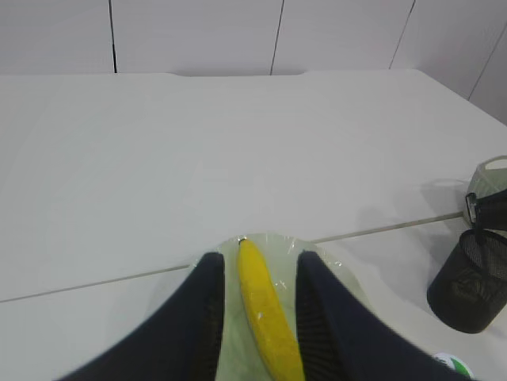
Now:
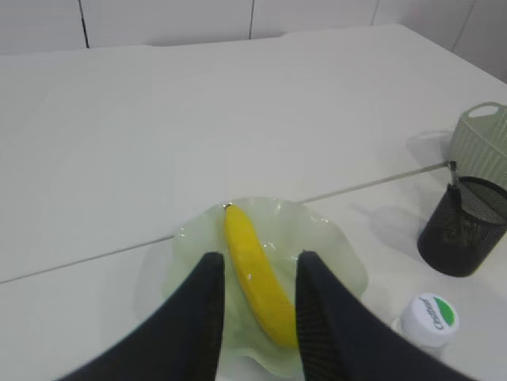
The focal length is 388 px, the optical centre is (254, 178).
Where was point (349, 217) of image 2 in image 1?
[361, 260]
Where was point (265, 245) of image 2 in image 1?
[277, 284]
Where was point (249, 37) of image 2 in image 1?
[270, 73]
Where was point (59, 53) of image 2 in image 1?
[88, 75]
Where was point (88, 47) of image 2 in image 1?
[115, 72]
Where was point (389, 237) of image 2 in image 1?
[400, 285]
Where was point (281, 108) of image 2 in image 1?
[298, 144]
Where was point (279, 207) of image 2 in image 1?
[292, 246]
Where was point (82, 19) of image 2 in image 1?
[113, 45]
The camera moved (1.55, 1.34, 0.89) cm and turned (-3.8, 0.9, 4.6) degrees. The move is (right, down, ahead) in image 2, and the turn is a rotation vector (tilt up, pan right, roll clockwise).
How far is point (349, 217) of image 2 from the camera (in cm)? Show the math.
In image 1: (361, 260)
Lens distortion: small
With the camera's turn undone = (361, 260) rotated by (3.8, -0.9, -4.6) degrees = (358, 225)
Parallax in x = 358 − 349 = 9 px, too small to triangulate
Estimated depth ≈ 57.0 cm
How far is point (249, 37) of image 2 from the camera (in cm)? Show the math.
In image 1: (270, 73)
Lens distortion: small
With the camera's turn undone = (270, 73) rotated by (3.8, -0.9, -4.6) degrees = (254, 44)
Parallax in y = 44 − 37 = 7 px, too small to triangulate
Estimated depth ≈ 104.3 cm
